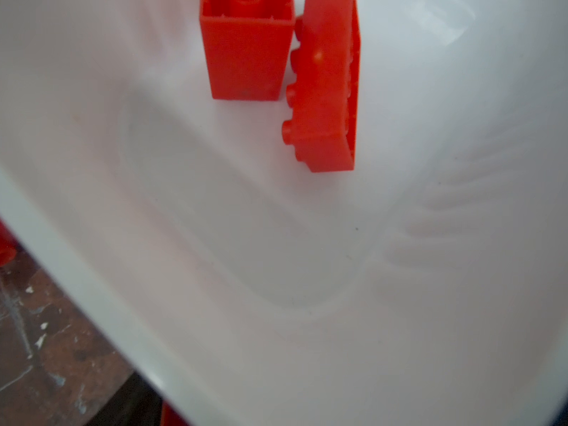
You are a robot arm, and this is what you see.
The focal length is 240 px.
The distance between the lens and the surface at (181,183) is 10 cm.
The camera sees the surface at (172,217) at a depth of 10 cm.
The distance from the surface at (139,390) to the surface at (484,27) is 25 cm.
